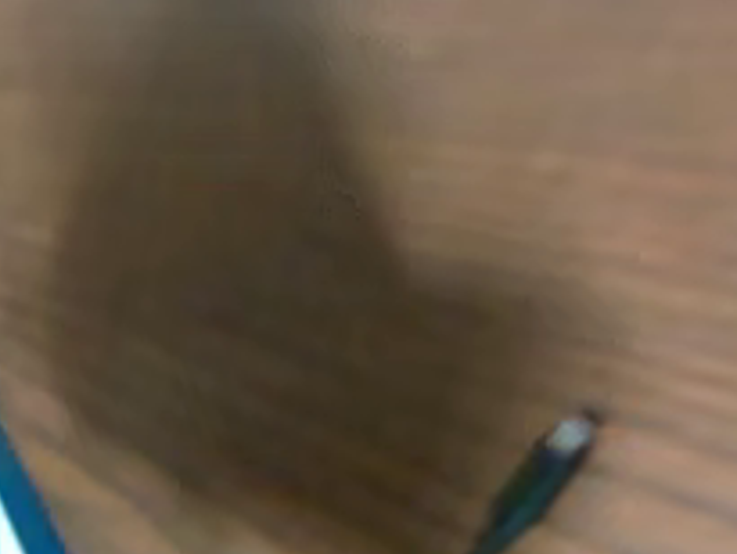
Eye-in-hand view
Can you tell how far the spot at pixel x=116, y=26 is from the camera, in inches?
16.0 in

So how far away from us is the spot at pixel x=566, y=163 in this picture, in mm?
290 mm

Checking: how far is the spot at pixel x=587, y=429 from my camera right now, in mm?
268 mm

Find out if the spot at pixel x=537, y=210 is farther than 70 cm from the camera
no

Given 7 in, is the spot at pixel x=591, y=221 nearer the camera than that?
no

